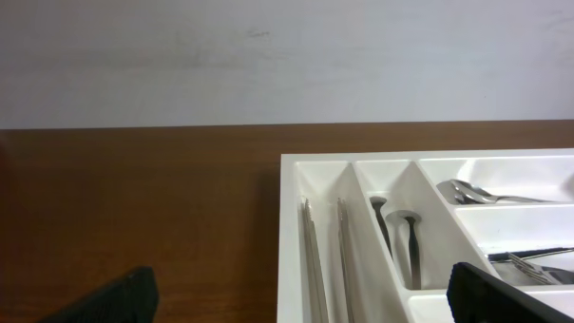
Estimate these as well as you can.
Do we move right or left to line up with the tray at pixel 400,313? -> right
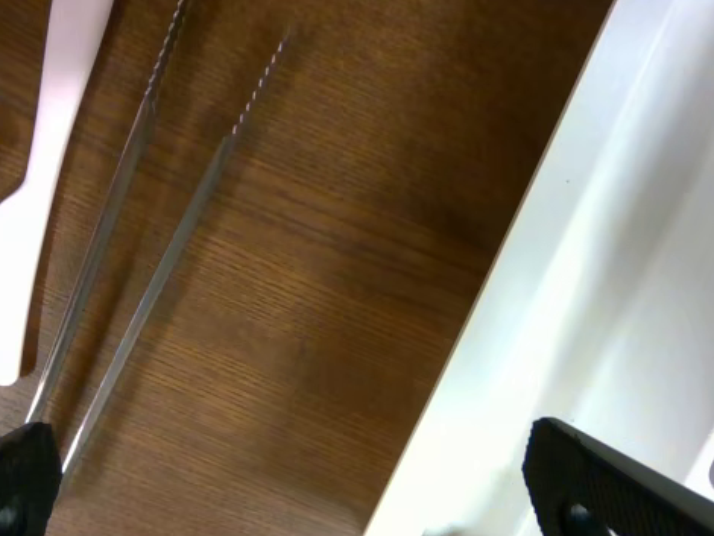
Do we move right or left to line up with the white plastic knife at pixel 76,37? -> left
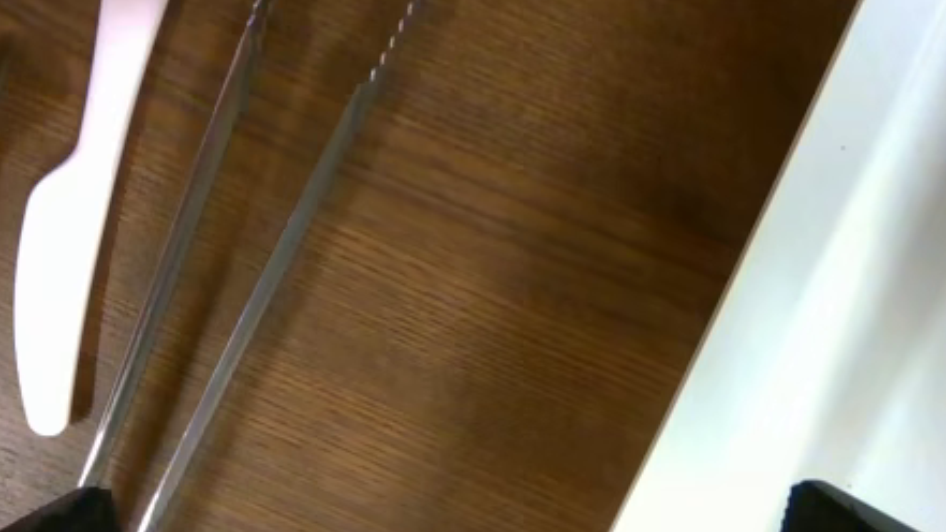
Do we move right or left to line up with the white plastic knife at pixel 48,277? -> left
